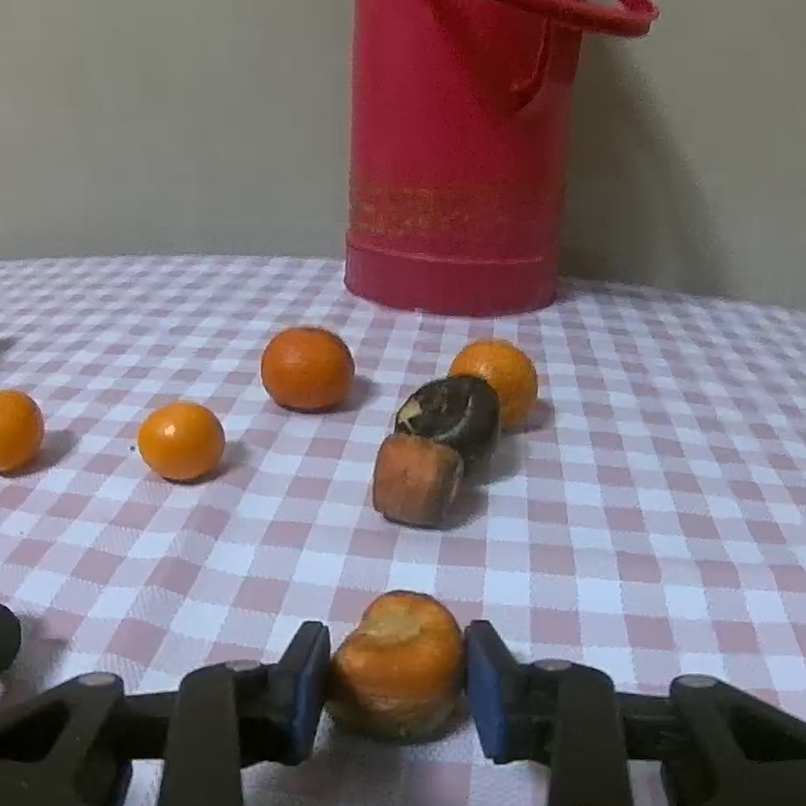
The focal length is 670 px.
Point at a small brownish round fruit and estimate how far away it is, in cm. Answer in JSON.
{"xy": [395, 682], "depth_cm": 12.7}
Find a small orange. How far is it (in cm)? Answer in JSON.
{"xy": [180, 439], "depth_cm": 23.7}
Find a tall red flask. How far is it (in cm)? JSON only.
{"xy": [475, 9], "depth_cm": 31.0}
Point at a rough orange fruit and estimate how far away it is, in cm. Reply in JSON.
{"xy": [6, 426], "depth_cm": 23.9}
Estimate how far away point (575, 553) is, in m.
0.220
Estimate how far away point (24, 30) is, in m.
0.470
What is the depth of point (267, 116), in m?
0.505
